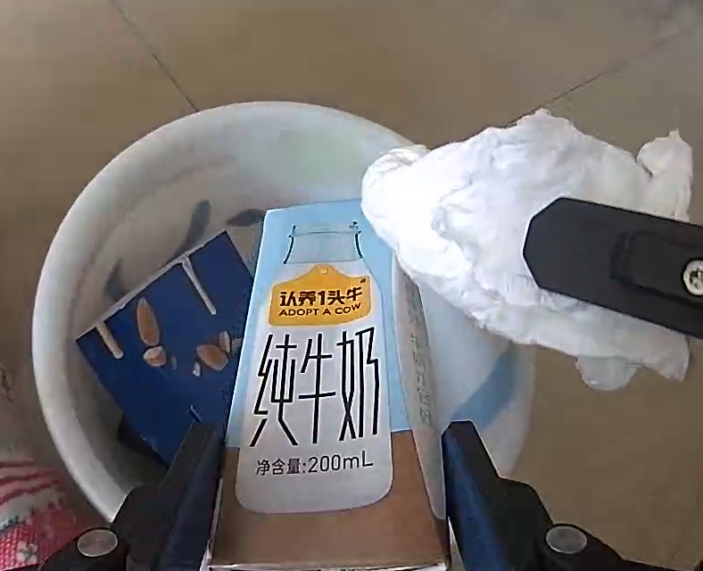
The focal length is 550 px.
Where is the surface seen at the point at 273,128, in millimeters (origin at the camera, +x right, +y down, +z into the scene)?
(-32, -65, 220)

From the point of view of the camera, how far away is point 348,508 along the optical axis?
96 millimetres

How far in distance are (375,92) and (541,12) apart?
1.822 ft

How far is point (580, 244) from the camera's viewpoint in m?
0.095

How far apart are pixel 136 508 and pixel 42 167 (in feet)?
1.696

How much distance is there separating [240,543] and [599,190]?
0.102 metres

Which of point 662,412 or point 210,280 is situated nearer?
point 210,280

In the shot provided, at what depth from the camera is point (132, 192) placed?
0.196 m

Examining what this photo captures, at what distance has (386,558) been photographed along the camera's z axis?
0.089 m

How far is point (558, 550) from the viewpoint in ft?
0.236

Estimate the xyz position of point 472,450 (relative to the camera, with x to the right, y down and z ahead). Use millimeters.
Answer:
(24, 32, 101)

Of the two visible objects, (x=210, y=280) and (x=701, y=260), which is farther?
(x=210, y=280)

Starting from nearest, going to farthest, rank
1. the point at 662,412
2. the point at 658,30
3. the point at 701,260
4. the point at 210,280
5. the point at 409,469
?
1. the point at 701,260
2. the point at 409,469
3. the point at 210,280
4. the point at 662,412
5. the point at 658,30

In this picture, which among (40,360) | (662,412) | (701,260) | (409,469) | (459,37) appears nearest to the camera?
(701,260)

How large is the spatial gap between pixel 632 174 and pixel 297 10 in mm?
720

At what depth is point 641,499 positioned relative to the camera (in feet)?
1.999

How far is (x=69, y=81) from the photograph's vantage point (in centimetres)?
53.6

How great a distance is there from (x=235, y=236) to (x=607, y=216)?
17.0 centimetres

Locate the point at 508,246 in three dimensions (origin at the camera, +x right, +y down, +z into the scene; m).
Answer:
(0.033, -0.008, 0.111)

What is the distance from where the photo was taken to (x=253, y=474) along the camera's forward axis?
0.340 ft

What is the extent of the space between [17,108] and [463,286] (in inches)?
22.82

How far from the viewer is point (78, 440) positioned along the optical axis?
0.154 meters

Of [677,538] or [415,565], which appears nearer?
[415,565]
